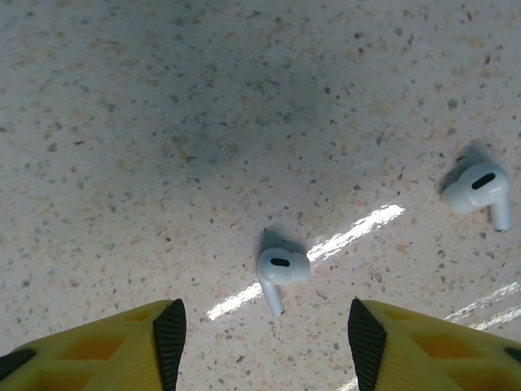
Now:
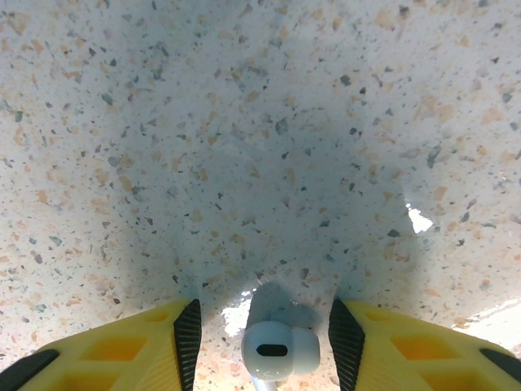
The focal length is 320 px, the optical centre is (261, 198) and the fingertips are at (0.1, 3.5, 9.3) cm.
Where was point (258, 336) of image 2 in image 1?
[271, 254]
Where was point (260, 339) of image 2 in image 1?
[272, 255]
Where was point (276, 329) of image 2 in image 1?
[281, 251]
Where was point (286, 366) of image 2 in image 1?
[288, 274]
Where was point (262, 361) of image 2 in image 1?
[273, 269]
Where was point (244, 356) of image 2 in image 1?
[262, 267]
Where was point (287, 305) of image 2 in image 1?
[288, 238]
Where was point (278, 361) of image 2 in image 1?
[284, 270]
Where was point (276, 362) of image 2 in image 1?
[282, 270]
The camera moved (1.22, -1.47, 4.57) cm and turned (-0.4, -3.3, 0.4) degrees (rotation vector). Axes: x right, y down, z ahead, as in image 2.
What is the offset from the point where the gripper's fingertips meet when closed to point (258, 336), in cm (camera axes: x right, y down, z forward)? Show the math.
Match in image 1: (271, 254)
Lens distortion: small
Without the rotation = (271, 254) rotated by (0.4, 3.3, -0.4) degrees = (290, 252)
Parallax in y = 252 - 336 = -84 px
Pixels from centre = 252 - 198 = 54 px
Depth = (focal length * move down - pixels from centre * move ahead) / parallax = (320 * (-1.47) - 54 * 4.57) / (-84) = (-470.4 - 246.78) / (-84) = -717.18 / (-84) = 8.5 cm
Right of the camera = (x - centre x) * depth / focal length = (258 - 261) * 8.5 / 320 = -0.1 cm
Down from the camera = (y - centre y) * depth / focal length = (336 - 198) * 8.5 / 320 = 3.7 cm
Offset = (right, down, depth) - fingertips = (-0.1, 3.7, 8.5) - (0.1, 3.5, 9.3) = (-0.2, 0.2, -0.8) cm
Is that point where the fingertips would close? yes
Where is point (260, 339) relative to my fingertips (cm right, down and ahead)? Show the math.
Match in image 1: (272, 255)
Lens distortion: small
Without the rotation = (272, 255) rotated by (0.4, 3.3, -0.4) degrees = (291, 253)
Parallax in y = 253 - 339 = -86 px
Pixels from centre = 253 - 198 = 55 px
Depth = (focal length * move down - pixels from centre * move ahead) / parallax = (320 * (-1.47) - 55 * 4.57) / (-86) = (-470.4 - 251.35) / (-86) = -721.75 / (-86) = 8.4 cm
Right of the camera = (x - centre x) * depth / focal length = (260 - 261) * 8.4 / 320 = 0.0 cm
Down from the camera = (y - centre y) * depth / focal length = (339 - 198) * 8.4 / 320 = 3.7 cm
Offset = (right, down, depth) - fingertips = (0.0, 3.7, 8.4) - (0.1, 3.5, 9.3) = (-0.1, 0.2, -0.9) cm
Is that point where the fingertips would close? yes
